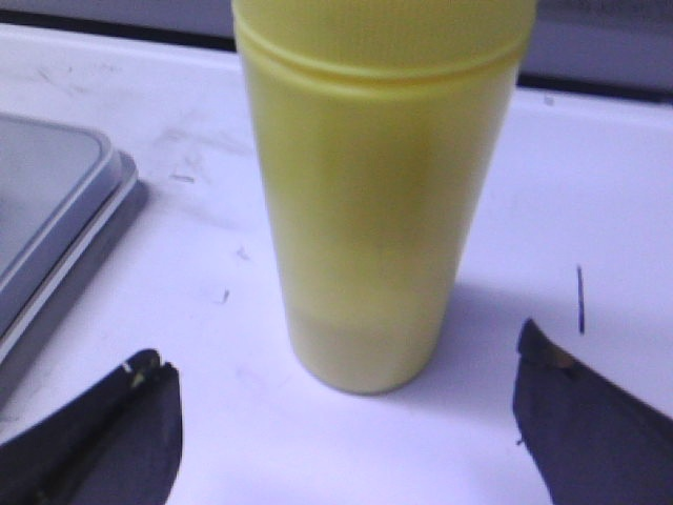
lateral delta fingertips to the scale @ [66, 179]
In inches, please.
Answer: Roughly 4.9 in left for the scale @ [66, 179].
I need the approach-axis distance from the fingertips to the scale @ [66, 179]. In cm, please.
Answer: Estimated 13.0 cm.
